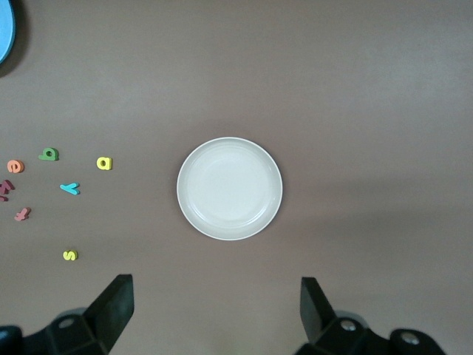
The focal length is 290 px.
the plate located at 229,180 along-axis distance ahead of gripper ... 39.6 cm
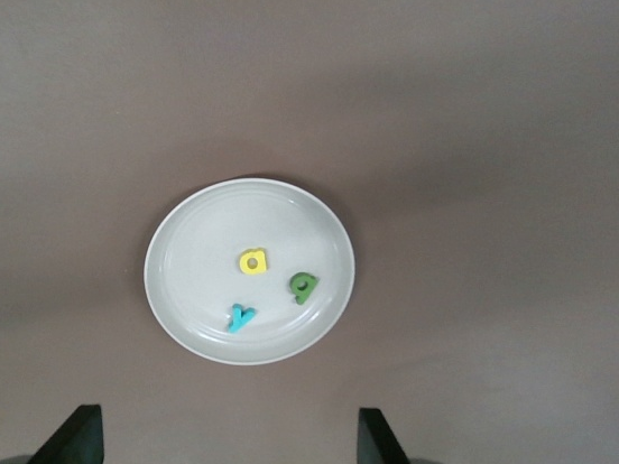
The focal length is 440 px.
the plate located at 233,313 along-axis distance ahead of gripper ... 28.1 cm
